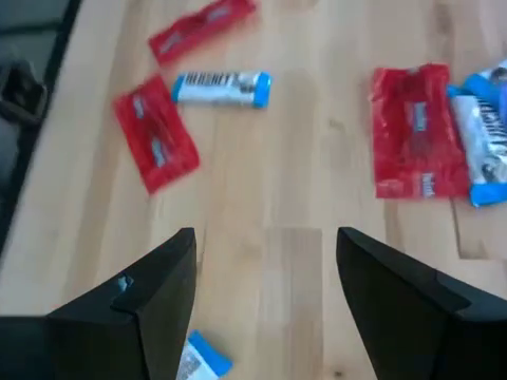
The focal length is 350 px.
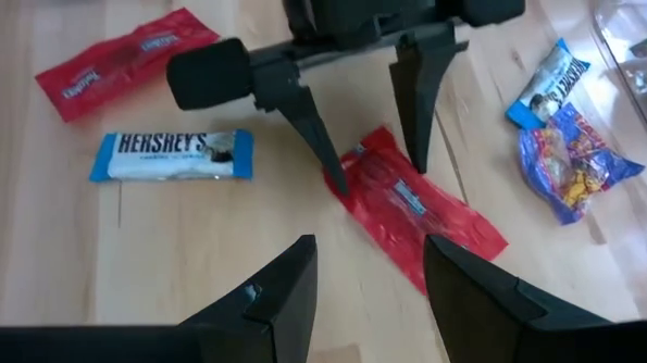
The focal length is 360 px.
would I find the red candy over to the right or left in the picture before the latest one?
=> right
